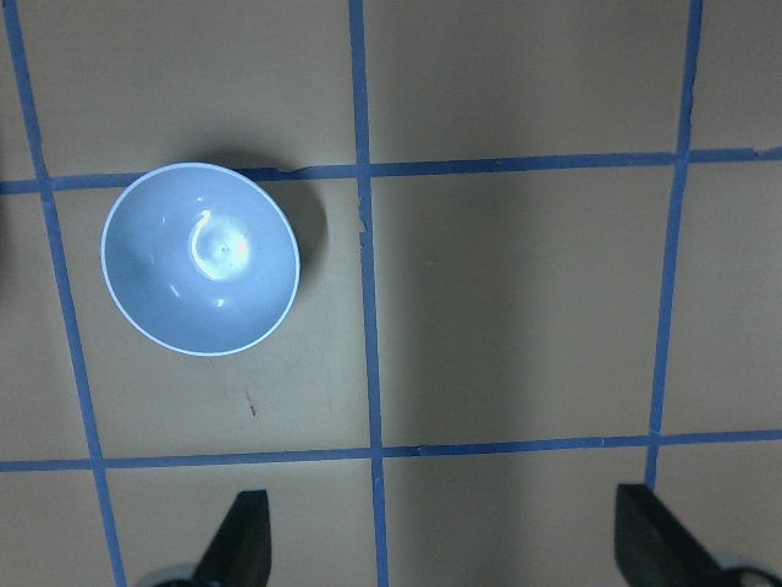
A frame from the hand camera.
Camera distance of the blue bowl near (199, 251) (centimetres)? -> 43.9
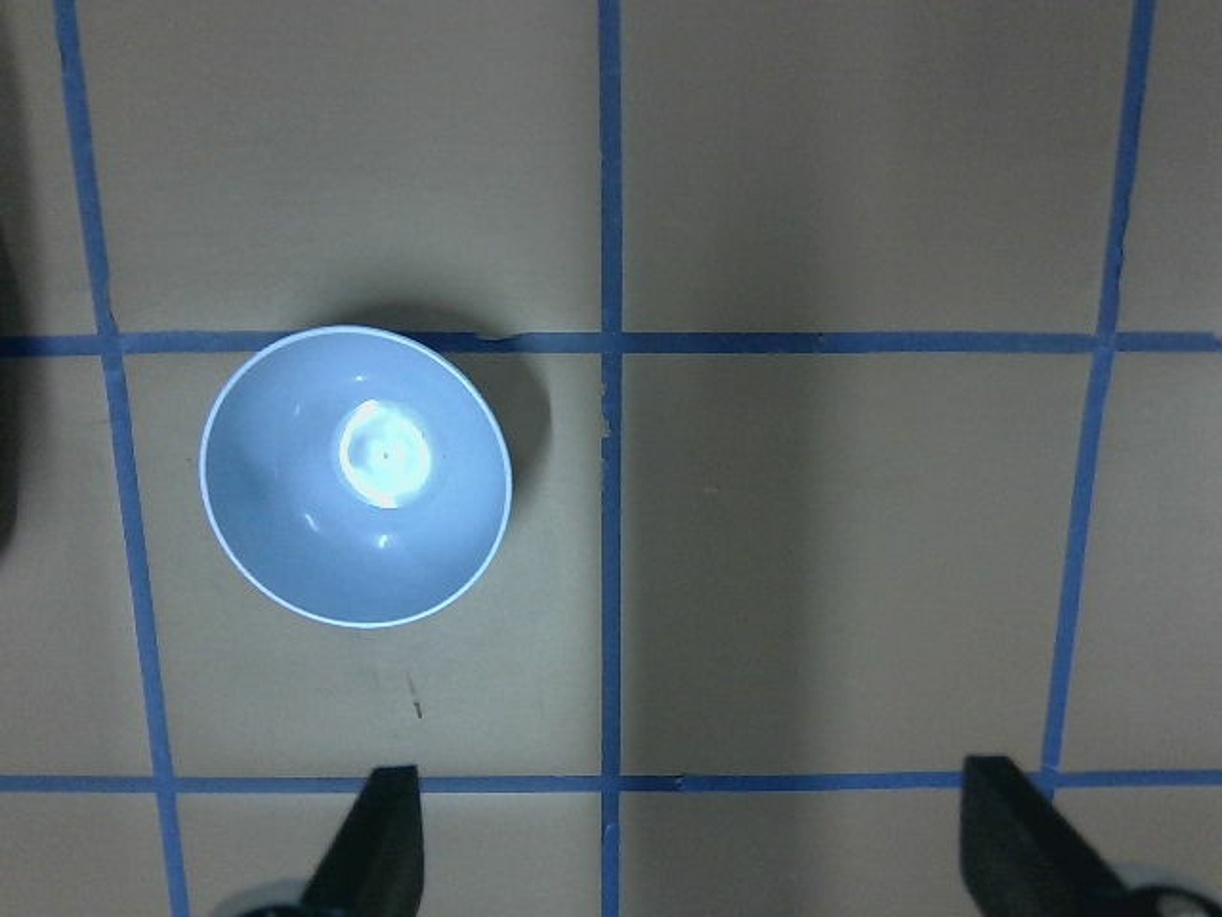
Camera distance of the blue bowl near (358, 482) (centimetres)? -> 43.9
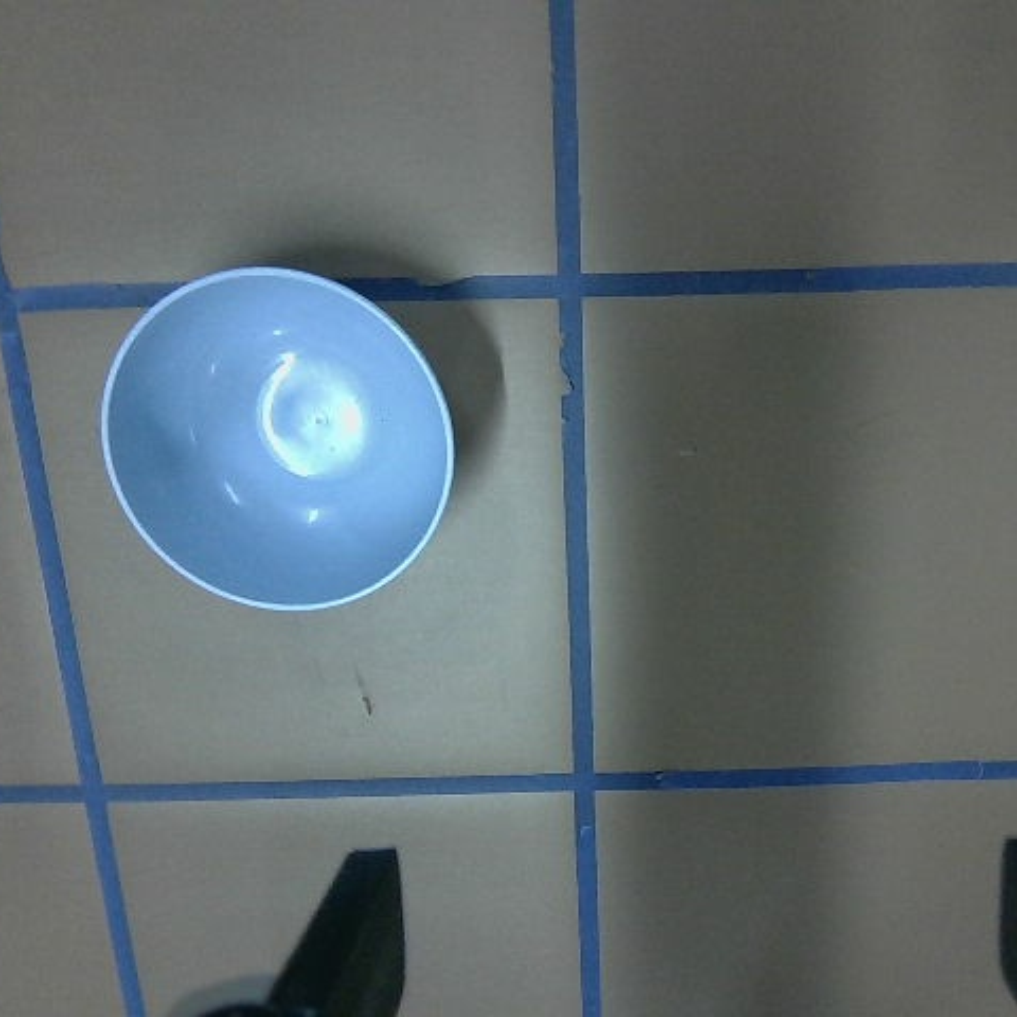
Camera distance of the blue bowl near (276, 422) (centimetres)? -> 43.1
